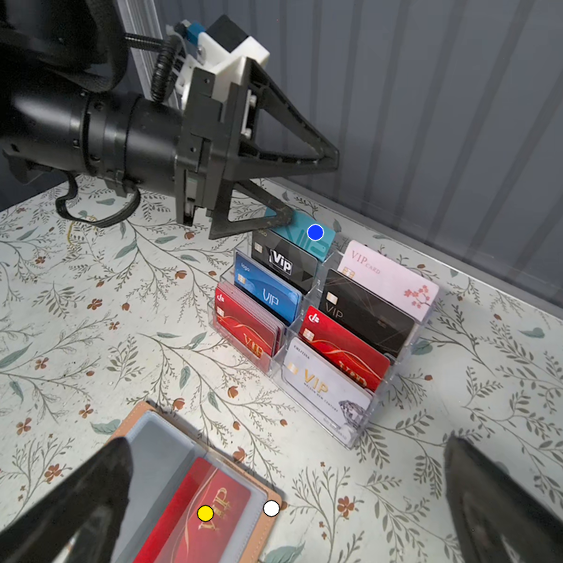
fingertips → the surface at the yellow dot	208 millimeters.
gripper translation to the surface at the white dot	Left by 13 millimeters, down by 182 millimeters, forward by 86 millimeters.
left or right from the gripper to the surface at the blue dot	Right.
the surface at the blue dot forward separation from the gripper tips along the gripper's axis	241 millimeters.
